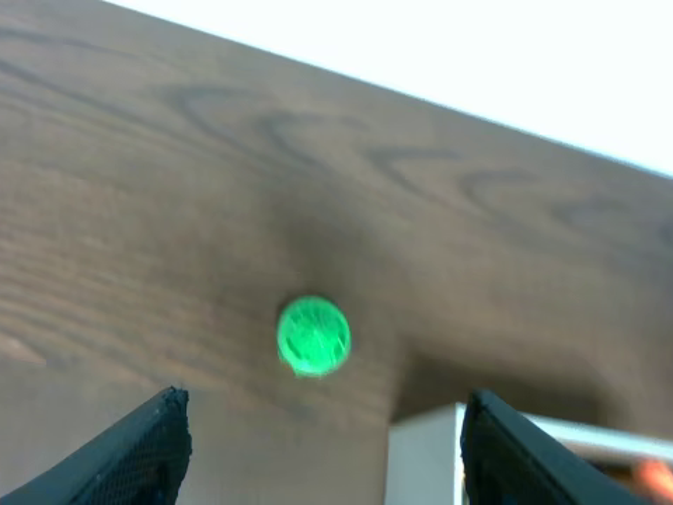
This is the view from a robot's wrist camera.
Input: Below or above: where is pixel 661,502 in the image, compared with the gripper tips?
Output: below
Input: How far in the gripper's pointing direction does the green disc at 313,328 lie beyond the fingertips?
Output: 0.193 m
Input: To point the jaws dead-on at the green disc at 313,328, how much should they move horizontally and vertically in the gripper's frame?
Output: 0.005 m to the left, 0.116 m down
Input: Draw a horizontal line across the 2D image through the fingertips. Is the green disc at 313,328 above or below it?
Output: above
